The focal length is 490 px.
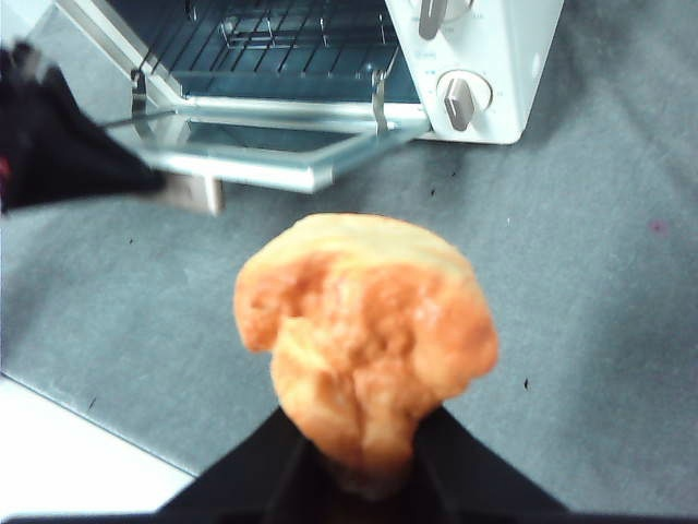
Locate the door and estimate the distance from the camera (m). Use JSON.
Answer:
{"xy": [274, 168], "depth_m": 0.279}

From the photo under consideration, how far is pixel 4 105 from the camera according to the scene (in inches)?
10.87

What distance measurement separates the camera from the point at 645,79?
0.371 metres

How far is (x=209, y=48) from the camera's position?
1.642ft

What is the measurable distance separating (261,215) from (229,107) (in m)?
0.112

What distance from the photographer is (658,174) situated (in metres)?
0.336

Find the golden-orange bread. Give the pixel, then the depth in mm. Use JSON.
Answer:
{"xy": [365, 317], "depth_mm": 81}

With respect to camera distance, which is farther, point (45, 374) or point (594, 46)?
point (45, 374)

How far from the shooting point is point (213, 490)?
0.071 metres

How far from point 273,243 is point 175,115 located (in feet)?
1.563

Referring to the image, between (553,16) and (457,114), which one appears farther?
(553,16)

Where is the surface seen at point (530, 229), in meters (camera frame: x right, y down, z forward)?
(0.123, -0.022, 0.350)

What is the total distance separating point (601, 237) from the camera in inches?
12.99

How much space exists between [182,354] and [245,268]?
35.0 cm

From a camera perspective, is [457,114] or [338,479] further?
[457,114]

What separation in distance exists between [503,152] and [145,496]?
14.69 inches

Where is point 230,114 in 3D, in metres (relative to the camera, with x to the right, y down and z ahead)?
(-0.122, -0.141, 0.474)

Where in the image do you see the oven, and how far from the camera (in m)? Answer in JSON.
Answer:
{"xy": [491, 66], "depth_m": 0.296}

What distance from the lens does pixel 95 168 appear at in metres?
0.299

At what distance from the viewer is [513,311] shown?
12.93 inches
